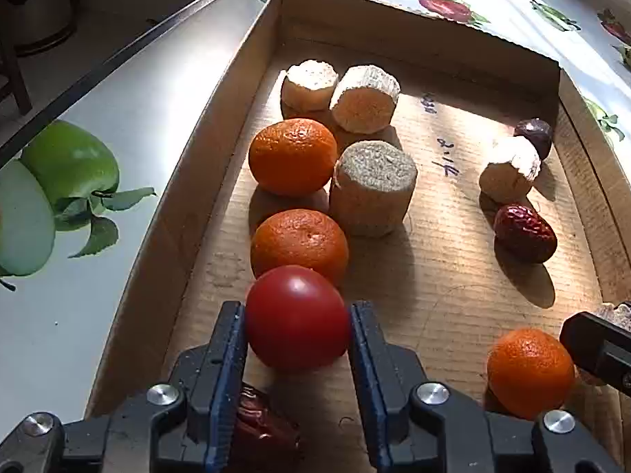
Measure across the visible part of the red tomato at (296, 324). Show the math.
Physical span ~ 2.9 cm
Edges: (282, 266), (308, 370)
Span in the image = sqrt((308 - 282)**2 + (370 - 266)**2) = 107 px
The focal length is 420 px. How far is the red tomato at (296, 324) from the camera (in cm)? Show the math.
Distance = focal length * physical span / span in the image = 420 * 2.9 / 107 = 11.4 cm
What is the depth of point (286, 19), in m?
0.26
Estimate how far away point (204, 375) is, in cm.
8.5
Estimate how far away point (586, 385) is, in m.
0.14
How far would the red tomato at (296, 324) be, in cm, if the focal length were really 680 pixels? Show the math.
Distance = focal length * physical span / span in the image = 680 * 2.9 / 107 = 18.4 cm
